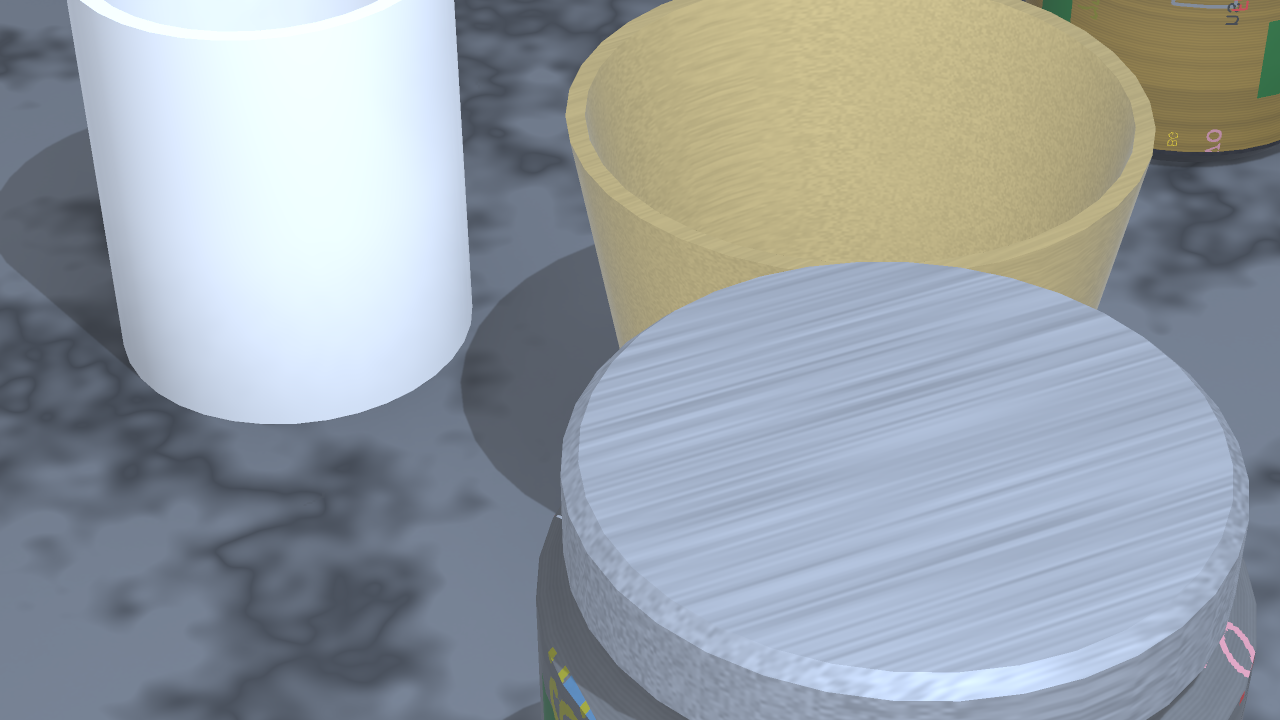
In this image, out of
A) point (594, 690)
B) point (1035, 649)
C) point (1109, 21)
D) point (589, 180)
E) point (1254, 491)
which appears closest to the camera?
point (1035, 649)

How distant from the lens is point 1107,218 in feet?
1.178

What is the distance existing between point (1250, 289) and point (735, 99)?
0.118m

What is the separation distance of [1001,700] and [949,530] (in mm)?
23

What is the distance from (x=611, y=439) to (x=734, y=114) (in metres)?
0.156

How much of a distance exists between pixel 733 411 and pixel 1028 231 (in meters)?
0.150

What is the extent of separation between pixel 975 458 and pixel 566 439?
0.046 metres

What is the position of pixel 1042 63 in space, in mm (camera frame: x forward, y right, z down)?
(406, 66, -49)

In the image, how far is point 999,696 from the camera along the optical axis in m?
0.245

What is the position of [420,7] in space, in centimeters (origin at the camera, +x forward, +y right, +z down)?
(41.2, -3.7, -5.9)

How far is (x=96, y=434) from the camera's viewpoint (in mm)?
441

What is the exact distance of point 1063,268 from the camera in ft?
1.175

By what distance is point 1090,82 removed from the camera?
396 mm

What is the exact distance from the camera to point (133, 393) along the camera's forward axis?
451mm

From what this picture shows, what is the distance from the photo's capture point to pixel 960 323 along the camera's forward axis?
29.2cm

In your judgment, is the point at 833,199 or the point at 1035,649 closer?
the point at 1035,649

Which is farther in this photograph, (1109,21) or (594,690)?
(1109,21)

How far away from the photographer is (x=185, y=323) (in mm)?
434

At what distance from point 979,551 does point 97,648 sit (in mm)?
186

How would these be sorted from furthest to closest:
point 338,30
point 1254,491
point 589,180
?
point 1254,491, point 338,30, point 589,180

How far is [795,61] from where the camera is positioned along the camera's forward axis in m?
0.421

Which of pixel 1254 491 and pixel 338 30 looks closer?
pixel 338 30

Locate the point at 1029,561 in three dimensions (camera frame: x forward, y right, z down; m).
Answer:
(0.258, 0.041, 0.021)
